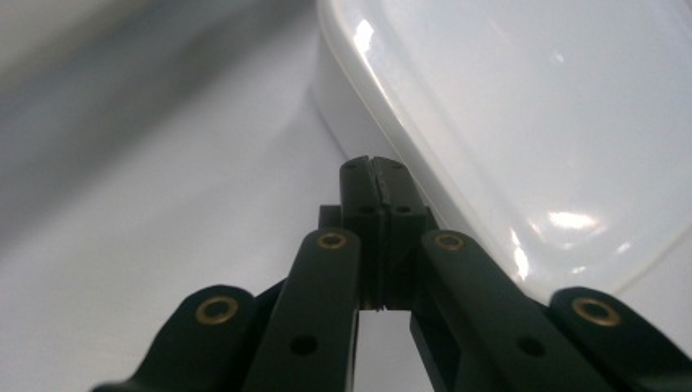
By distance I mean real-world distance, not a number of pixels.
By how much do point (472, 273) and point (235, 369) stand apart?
4.5 centimetres

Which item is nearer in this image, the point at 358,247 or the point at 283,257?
the point at 358,247

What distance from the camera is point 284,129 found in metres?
0.148

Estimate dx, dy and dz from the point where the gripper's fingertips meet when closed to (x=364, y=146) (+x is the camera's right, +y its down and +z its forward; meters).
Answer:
(0.003, -0.017, 0.047)

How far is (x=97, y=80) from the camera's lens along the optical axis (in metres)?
0.136

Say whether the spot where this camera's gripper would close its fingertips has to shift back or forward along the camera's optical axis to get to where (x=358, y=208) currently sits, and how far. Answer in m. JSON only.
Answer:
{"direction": "back", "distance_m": 0.019}

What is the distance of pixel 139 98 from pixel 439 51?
135 millimetres

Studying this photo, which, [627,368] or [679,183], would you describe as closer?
[627,368]

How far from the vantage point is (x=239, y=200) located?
5.49 inches

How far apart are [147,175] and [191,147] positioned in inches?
0.75

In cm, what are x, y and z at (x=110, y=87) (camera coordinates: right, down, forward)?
(-9.2, -4.2, 13.7)

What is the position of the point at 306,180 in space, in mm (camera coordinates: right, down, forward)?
(-17, -7, 146)

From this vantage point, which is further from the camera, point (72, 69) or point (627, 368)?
point (72, 69)

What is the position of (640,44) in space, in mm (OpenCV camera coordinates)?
(167, -86, 200)

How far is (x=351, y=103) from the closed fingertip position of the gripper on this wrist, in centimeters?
6.1

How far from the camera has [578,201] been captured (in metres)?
0.177

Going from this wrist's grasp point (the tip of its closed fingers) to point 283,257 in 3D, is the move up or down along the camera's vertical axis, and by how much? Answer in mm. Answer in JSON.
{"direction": "down", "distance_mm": 29}

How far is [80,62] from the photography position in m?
0.136

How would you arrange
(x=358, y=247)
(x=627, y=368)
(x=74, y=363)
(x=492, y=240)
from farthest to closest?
(x=492, y=240), (x=74, y=363), (x=358, y=247), (x=627, y=368)

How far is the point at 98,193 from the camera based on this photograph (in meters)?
0.130

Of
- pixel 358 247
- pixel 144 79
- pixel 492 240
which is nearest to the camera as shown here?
pixel 358 247

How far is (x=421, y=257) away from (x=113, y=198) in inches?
4.58

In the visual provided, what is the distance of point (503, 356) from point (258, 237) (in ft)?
0.346

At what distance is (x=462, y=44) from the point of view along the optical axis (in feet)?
0.573

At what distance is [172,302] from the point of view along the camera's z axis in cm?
12.9

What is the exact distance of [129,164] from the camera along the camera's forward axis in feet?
0.438

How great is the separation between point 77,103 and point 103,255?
5.9 centimetres
